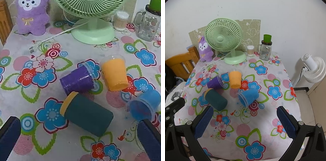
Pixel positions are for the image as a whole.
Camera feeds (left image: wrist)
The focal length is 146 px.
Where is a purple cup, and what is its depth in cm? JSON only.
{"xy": [77, 80], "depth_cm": 35.1}
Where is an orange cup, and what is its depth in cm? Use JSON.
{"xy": [114, 73], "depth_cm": 36.9}
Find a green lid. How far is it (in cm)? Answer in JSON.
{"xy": [156, 3], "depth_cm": 43.2}
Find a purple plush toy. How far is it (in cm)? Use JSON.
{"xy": [32, 6], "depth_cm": 47.4}
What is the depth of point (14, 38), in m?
0.546
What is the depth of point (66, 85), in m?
0.349
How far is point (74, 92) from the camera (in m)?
0.334
